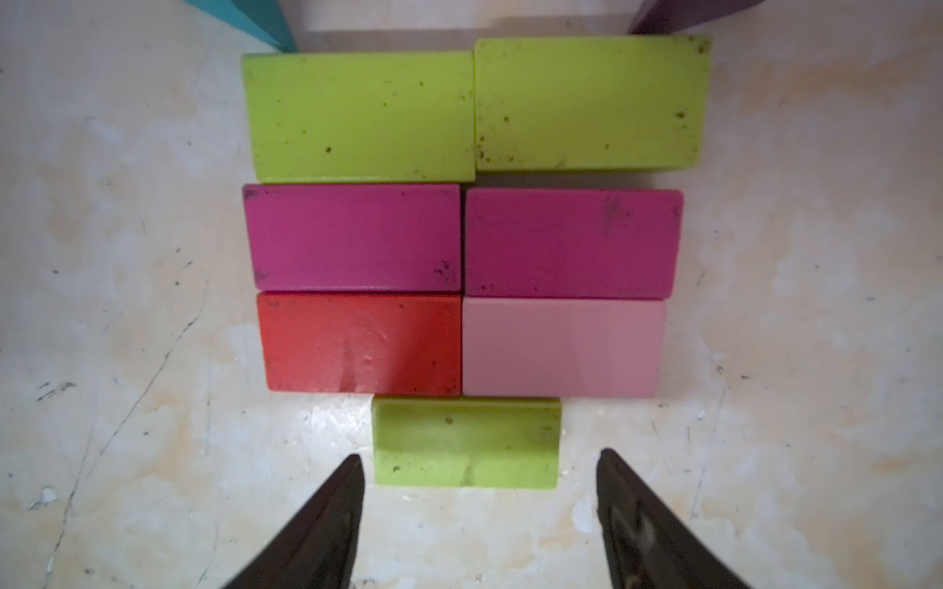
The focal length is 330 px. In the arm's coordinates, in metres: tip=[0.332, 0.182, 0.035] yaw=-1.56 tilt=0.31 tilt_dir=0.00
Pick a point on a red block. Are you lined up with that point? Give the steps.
Red block: pixel (378, 344)
Spot straight below the gripper: (475, 450)
Error right in the image ≈ -0.030 m
Error up in the image ≈ 0.033 m
Image right, in the arm's axes = (cos(yaw), sin(yaw)) = (cos(-1.56), sin(-1.56)) = (0.011, -1.000)
Image up, in the arm's axes = (-sin(yaw), cos(yaw)) = (1.000, 0.011)
Move = error right · image right + error up · image up = -0.030 · (0.011, -1.000) + 0.033 · (1.000, 0.011) = (0.033, 0.030) m
Target = tip + move = (0.332, 0.182) + (0.033, 0.030) = (0.365, 0.212) m
Distance to move = √(0.033² + 0.030²) = 0.045 m
Lined up (within 0.02 m)? 0.045 ≥ 0.02, so no
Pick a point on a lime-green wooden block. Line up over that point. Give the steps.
Lime-green wooden block: pixel (351, 117)
Spot straight below the gripper: (475, 450)
Error right in the image ≈ -0.033 m
Error up in the image ≈ 0.092 m
Image right, in the arm's axes = (cos(yaw), sin(yaw)) = (cos(-1.56), sin(-1.56)) = (0.011, -1.000)
Image up, in the arm's axes = (-sin(yaw), cos(yaw)) = (1.000, 0.011)
Move = error right · image right + error up · image up = -0.033 · (0.011, -1.000) + 0.092 · (1.000, 0.011) = (0.092, 0.034) m
Target = tip + move = (0.332, 0.182) + (0.092, 0.034) = (0.424, 0.216) m
Distance to move = √(0.092² + 0.034²) = 0.098 m
Lined up before the move (within 0.02 m)? 0.098 ≥ 0.02, so no
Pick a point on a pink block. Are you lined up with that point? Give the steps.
Pink block: pixel (332, 236)
Spot straight below the gripper: (475, 450)
Error right in the image ≈ -0.041 m
Error up in the image ≈ 0.064 m
Image right, in the arm's axes = (cos(yaw), sin(yaw)) = (cos(-1.56), sin(-1.56)) = (0.011, -1.000)
Image up, in the arm's axes = (-sin(yaw), cos(yaw)) = (1.000, 0.011)
Move = error right · image right + error up · image up = -0.041 · (0.011, -1.000) + 0.064 · (1.000, 0.011) = (0.064, 0.042) m
Target = tip + move = (0.332, 0.182) + (0.064, 0.042) = (0.396, 0.224) m
Distance to move = √(0.064² + 0.042²) = 0.077 m
Lined up (within 0.02 m)? 0.077 ≥ 0.02, so no
